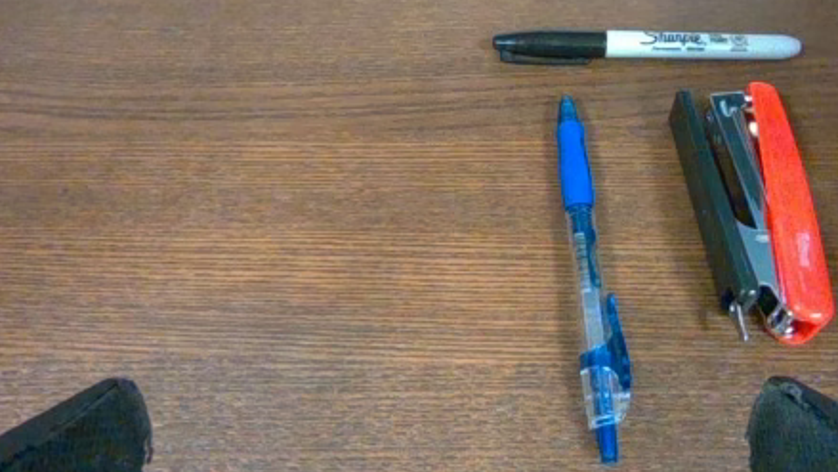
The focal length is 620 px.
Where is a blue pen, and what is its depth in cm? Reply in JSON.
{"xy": [604, 350], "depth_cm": 20.1}
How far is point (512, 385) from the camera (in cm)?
20.5
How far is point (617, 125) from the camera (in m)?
0.26
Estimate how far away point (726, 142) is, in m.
0.23
